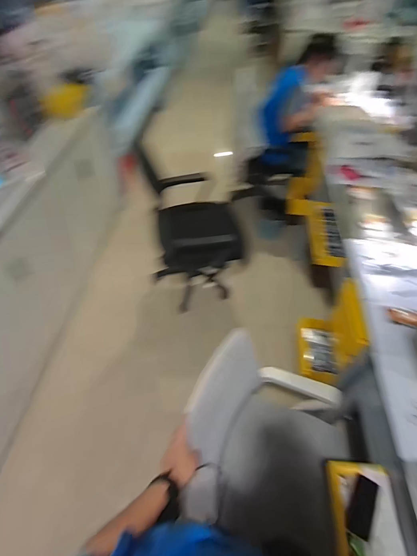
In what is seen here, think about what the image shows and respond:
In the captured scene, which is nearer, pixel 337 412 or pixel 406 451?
pixel 406 451

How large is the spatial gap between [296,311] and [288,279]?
10.39 inches

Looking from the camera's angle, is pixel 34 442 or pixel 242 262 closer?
pixel 34 442

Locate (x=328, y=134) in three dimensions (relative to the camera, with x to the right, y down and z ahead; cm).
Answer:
(81.3, -97.6, 205.8)

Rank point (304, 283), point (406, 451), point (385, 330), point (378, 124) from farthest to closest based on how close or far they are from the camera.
point (304, 283)
point (378, 124)
point (385, 330)
point (406, 451)

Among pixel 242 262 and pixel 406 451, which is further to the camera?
pixel 242 262

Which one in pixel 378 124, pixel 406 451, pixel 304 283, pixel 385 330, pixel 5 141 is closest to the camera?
pixel 406 451

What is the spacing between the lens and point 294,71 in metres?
2.196

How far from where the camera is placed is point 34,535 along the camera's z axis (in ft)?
4.868

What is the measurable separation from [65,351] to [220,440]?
3.790 feet

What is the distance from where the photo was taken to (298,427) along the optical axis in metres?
1.194

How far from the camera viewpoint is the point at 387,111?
2.128 m

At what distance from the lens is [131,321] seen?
2.349 meters

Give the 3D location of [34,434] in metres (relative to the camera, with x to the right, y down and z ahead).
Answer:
(-0.916, 0.826, 1.596)

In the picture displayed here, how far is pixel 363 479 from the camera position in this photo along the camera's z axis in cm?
89.4

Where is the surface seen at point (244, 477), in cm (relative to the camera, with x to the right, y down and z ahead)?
(13.6, 75.1, 114.2)

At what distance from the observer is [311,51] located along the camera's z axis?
2.301 m

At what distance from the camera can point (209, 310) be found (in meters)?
2.204

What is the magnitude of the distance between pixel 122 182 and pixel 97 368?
5.167 feet

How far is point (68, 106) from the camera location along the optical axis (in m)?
2.029

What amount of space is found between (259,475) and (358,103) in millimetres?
2567

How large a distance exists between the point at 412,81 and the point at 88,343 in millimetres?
2692

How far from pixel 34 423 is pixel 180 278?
47.17 inches
